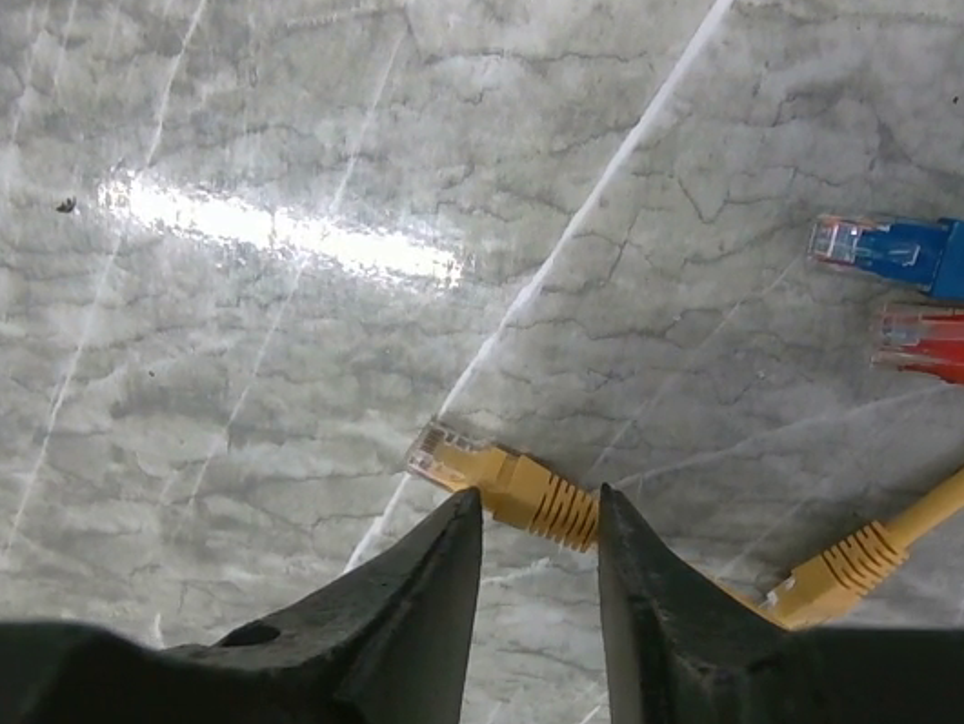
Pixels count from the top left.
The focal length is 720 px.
The distance from the camera to the yellow plug seen at (499, 481) comes out to fifteen centimetres.
